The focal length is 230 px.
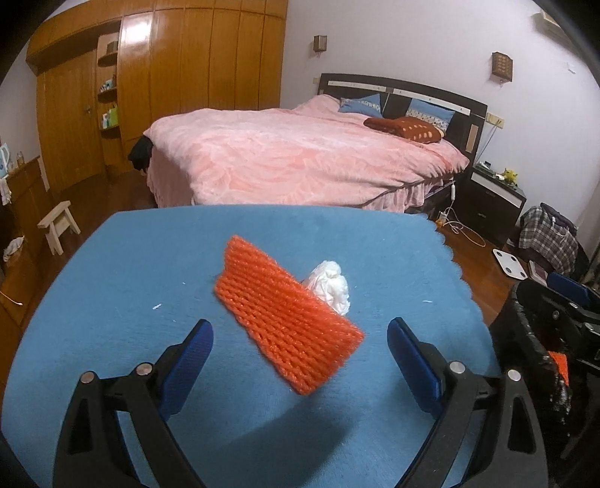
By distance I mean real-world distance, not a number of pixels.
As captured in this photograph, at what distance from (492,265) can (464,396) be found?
1.59 metres

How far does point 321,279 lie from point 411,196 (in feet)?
3.10

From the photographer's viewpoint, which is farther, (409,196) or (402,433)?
(409,196)

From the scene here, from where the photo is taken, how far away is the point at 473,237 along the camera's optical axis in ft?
4.37

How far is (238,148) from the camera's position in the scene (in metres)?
0.51

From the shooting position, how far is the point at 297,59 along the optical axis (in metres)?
2.29

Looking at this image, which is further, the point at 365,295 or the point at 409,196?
the point at 409,196

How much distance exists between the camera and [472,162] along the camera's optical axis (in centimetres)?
142.1

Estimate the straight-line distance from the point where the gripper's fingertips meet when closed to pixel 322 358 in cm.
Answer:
4.5

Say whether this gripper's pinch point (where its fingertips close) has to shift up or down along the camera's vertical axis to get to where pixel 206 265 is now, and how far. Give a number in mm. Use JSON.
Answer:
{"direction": "up", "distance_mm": 24}

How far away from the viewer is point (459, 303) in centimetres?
22.5

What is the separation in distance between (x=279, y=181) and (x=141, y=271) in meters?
0.36

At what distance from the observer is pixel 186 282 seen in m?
0.22

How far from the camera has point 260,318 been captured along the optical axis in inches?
6.98

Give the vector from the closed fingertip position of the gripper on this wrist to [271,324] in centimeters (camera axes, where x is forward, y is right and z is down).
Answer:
(4.1, -2.2, 1.8)

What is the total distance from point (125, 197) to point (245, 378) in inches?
82.90

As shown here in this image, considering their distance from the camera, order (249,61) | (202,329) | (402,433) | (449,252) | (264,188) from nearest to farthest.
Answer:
(202,329) → (402,433) → (449,252) → (264,188) → (249,61)

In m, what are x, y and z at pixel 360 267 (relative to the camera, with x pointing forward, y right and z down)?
(0.263, 0.071, 0.013)

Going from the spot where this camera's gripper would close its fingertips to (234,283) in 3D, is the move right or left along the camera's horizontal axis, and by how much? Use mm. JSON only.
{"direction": "left", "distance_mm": 57}

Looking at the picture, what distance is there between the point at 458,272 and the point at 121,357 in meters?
0.41

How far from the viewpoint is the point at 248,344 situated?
0.583 ft

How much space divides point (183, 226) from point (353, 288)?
0.813 ft

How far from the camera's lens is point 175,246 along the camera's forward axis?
268 millimetres

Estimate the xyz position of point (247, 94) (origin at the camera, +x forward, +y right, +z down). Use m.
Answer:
(2.519, -0.719, -2.196)

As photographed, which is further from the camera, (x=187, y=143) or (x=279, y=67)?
(x=279, y=67)

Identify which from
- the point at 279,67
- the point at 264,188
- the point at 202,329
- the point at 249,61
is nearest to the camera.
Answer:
the point at 202,329

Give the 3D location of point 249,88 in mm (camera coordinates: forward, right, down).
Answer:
(2471, -688, -2287)
